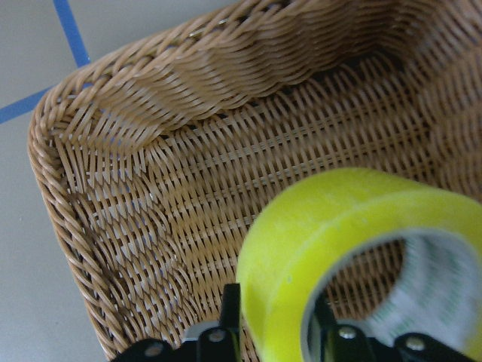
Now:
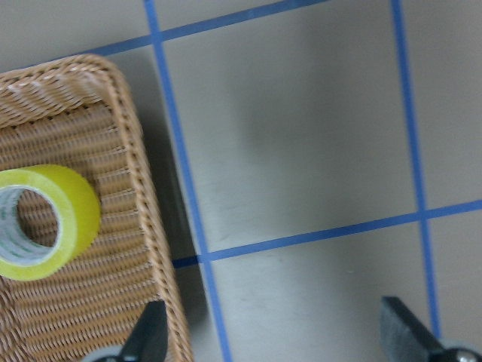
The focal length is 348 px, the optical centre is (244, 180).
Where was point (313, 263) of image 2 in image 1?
out of view
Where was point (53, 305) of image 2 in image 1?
out of view
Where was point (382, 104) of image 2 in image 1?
out of view
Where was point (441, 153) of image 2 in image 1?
out of view
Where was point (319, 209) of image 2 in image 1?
out of view
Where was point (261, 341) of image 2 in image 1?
out of view
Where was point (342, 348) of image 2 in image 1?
out of view
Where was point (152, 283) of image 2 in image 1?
out of view
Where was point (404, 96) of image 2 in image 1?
out of view
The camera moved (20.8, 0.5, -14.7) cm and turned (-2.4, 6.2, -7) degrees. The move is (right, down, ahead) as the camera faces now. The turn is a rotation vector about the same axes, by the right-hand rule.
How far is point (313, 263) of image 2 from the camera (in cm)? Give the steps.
Match in image 1: out of view, so can't triangulate
Depth ≈ 38.3 cm
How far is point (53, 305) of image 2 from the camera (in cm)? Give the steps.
Match in image 1: out of view, so can't triangulate
Depth ≈ 37.4 cm
